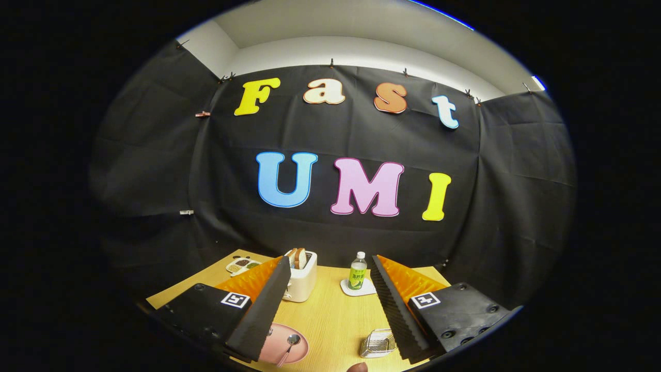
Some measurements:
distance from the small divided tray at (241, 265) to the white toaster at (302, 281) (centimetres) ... 42
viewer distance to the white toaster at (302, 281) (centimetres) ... 47
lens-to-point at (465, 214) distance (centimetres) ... 81
